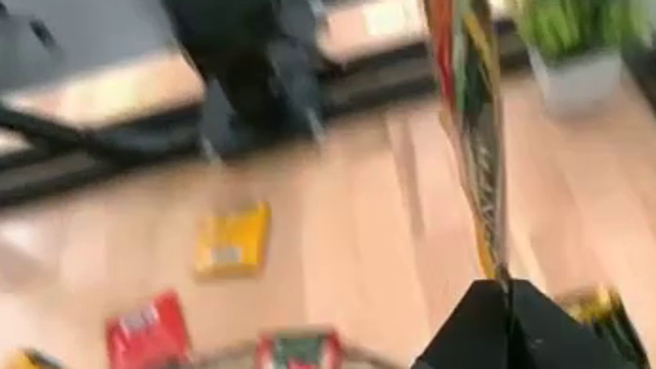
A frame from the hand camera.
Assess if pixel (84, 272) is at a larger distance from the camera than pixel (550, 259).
yes
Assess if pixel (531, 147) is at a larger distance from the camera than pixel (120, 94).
no
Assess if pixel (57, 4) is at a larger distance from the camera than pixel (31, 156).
yes
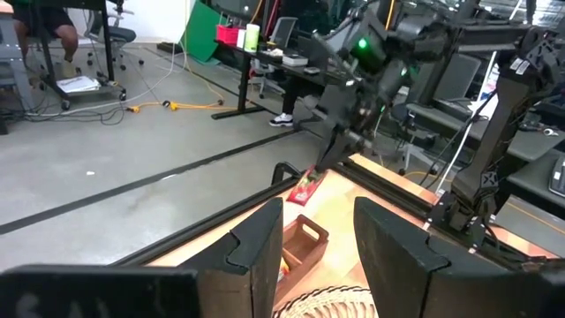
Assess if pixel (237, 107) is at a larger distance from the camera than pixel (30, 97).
yes
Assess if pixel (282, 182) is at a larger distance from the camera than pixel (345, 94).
yes
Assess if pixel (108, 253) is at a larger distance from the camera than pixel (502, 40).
yes
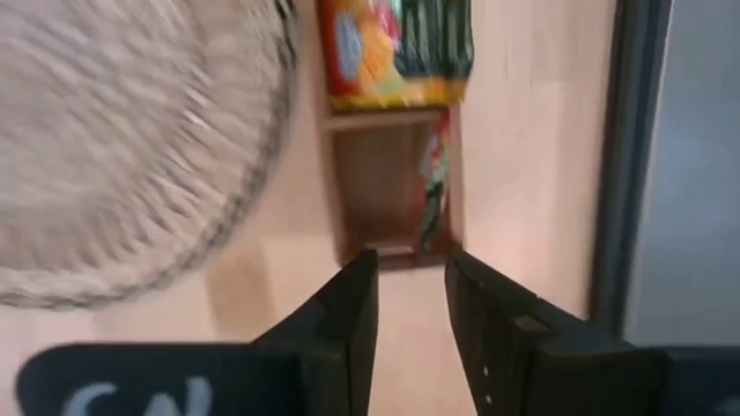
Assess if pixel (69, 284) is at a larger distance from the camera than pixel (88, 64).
yes
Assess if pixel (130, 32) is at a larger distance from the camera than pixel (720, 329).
no
